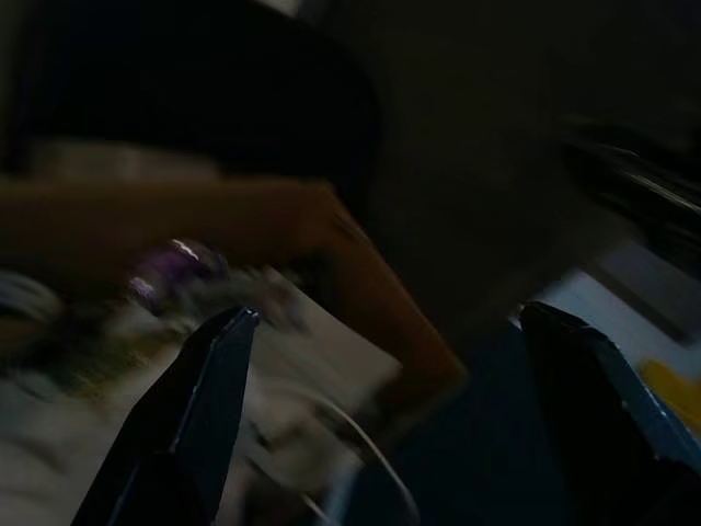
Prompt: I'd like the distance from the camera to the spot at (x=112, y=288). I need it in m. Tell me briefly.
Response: It's about 0.460 m away.

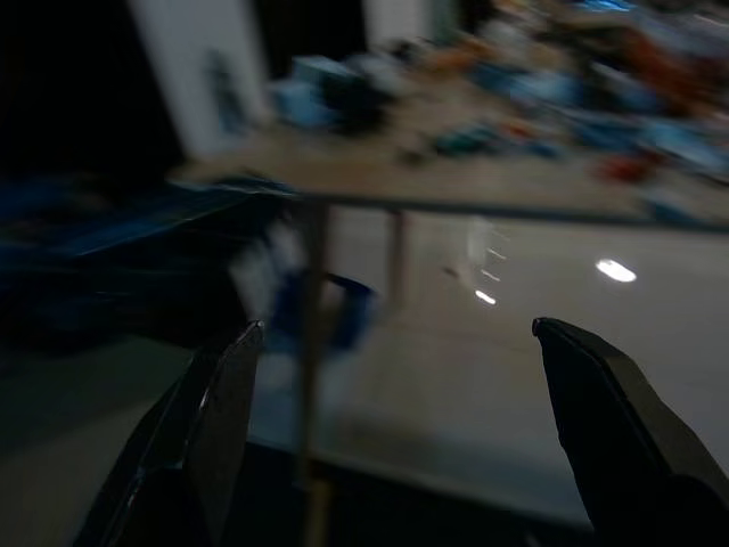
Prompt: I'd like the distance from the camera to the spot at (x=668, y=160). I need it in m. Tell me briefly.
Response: It's about 0.430 m away.

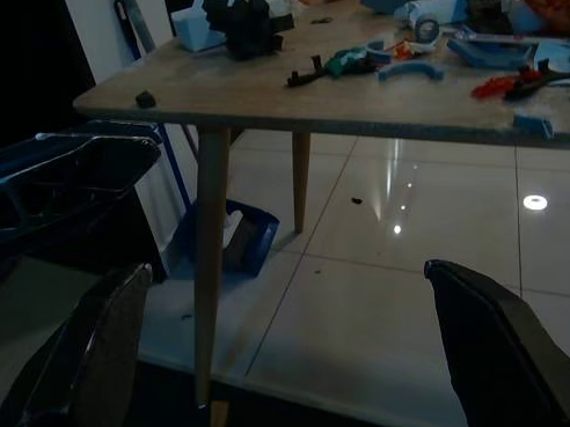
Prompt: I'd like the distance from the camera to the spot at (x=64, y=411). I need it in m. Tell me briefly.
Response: It's about 0.064 m away.

